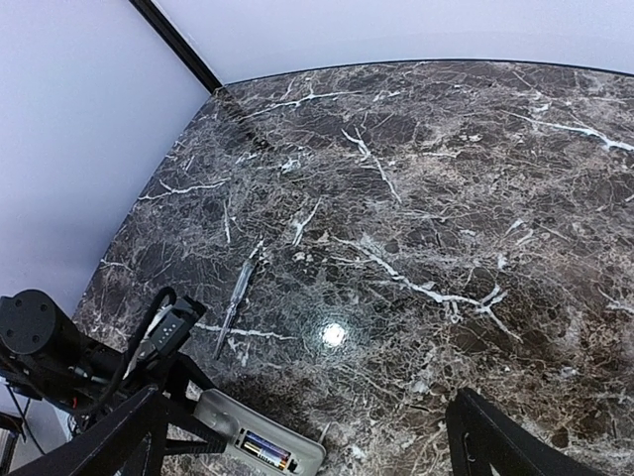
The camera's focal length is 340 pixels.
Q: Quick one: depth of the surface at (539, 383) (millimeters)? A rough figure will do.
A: around 217 mm
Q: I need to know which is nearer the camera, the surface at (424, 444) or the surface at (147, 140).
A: the surface at (424, 444)
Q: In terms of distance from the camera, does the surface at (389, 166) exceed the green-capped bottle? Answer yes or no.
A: I can't tell, because I don't see any green-capped bottle.
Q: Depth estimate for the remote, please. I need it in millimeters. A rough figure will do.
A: around 275 mm
